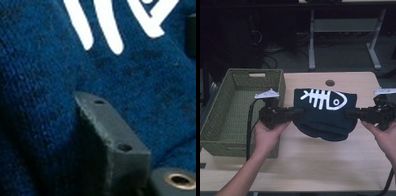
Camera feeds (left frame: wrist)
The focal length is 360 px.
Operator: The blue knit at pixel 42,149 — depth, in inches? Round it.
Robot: 3
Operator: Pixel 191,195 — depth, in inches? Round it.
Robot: 3
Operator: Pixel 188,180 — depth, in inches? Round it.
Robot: 3
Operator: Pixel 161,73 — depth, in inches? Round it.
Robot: 7
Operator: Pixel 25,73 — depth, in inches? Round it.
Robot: 3
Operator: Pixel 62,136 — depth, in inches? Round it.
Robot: 4
